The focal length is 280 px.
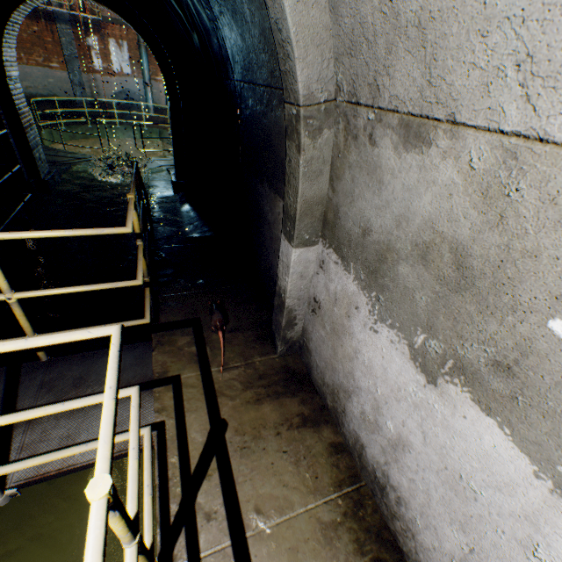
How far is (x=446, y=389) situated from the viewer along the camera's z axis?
4.24ft

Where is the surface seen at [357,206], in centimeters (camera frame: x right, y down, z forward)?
(46, -45, 169)

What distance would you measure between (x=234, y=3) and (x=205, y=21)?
4.98ft

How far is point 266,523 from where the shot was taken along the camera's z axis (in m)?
1.79

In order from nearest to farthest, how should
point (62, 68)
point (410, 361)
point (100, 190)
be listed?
1. point (410, 361)
2. point (100, 190)
3. point (62, 68)

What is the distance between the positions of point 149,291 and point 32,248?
14.4ft

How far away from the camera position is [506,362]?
102cm

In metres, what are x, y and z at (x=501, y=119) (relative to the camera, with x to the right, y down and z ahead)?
(0.68, -0.49, 0.86)

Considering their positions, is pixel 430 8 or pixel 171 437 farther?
pixel 171 437

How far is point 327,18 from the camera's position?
1.41 meters

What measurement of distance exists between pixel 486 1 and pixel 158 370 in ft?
9.71

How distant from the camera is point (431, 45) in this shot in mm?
982

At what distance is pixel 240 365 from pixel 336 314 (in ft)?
3.85

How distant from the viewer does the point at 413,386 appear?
149 centimetres

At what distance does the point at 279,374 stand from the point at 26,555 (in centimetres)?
242

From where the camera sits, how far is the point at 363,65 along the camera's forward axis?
1.33 m

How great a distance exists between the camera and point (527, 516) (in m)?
1.04

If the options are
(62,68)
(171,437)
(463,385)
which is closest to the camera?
(463,385)

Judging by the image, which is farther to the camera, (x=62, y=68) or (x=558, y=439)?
(x=62, y=68)

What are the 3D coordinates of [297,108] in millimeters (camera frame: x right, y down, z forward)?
(95, -1012, 1647)

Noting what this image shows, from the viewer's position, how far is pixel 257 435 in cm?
223

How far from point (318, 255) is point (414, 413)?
4.13 ft

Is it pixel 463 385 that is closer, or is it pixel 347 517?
pixel 463 385
